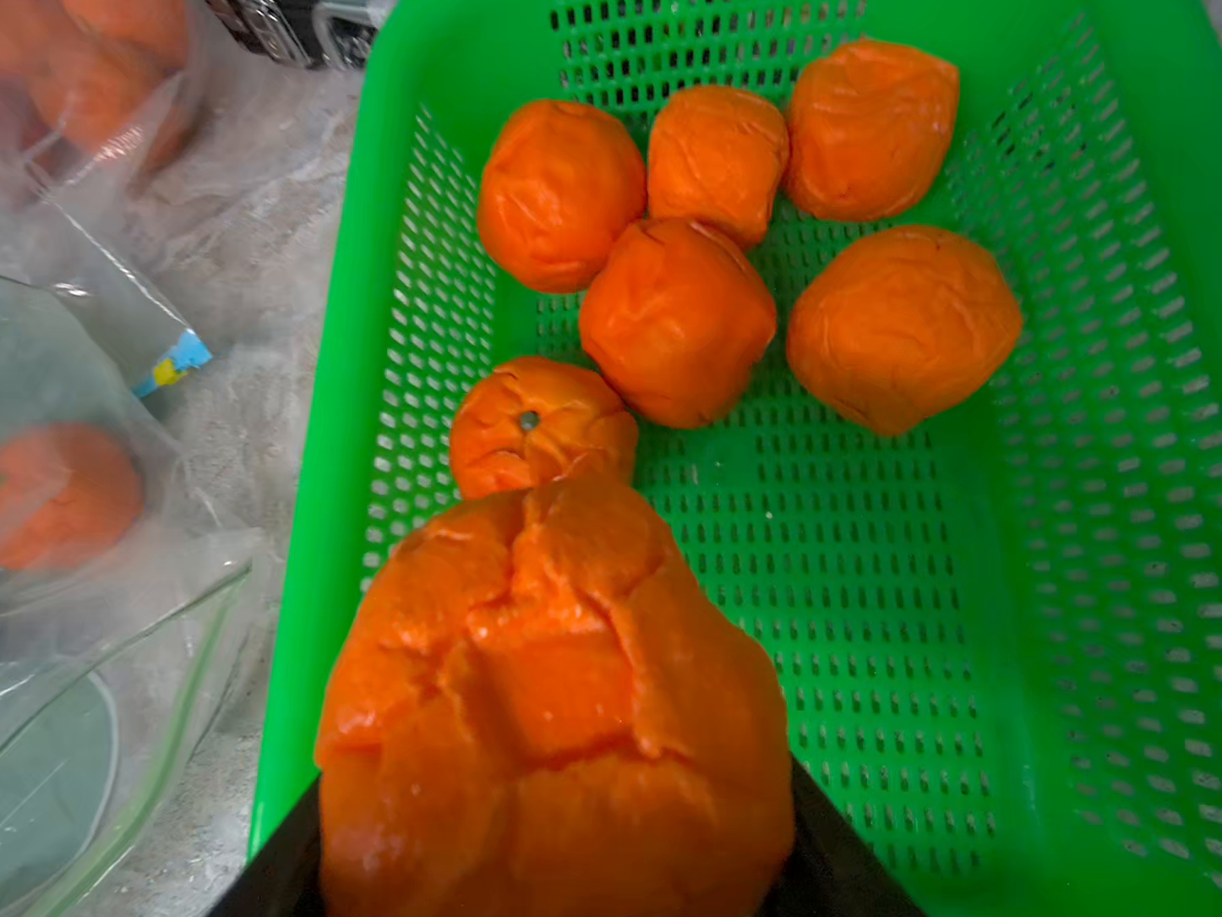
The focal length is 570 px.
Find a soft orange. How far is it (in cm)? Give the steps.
Position in the image: (555, 737)
Edge pixels: (324, 709), (784, 709)
Apparent span = 784 - 324 = 460 px
True span ~ 5.8 cm
Distance from the camera = focal length * true span / apparent span = 570 * 5.8 / 460 = 7.2 cm
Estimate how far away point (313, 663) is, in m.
0.162
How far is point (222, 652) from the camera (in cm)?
26.2
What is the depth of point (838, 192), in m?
0.228
